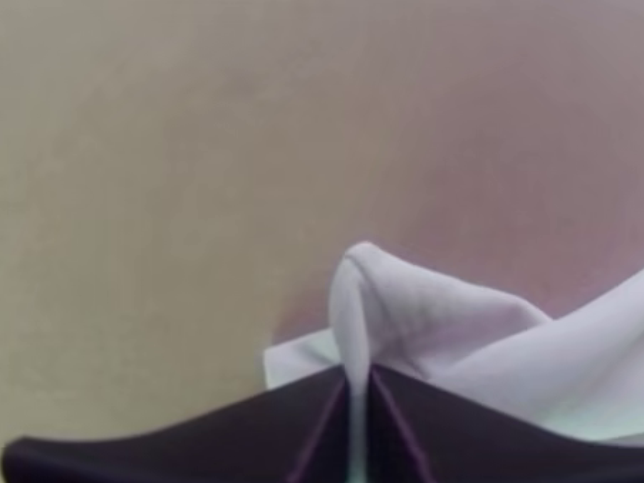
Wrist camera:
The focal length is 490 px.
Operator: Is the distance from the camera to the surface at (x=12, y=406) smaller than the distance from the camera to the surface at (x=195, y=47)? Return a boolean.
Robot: True
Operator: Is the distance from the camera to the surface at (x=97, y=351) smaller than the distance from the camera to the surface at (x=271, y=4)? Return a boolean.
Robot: True
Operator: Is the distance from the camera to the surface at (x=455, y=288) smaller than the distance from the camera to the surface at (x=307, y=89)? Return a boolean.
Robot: True
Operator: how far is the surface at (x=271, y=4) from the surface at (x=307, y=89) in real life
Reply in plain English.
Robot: Measured in 3D, the distance from the surface at (x=307, y=89) to the surface at (x=271, y=4) is 3.8 cm.
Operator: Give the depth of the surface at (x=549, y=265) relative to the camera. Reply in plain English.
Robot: The surface at (x=549, y=265) is at a depth of 13.9 cm.
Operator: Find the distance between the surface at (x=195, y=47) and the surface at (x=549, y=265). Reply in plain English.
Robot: The straight-line distance between the surface at (x=195, y=47) and the surface at (x=549, y=265) is 13.4 cm.
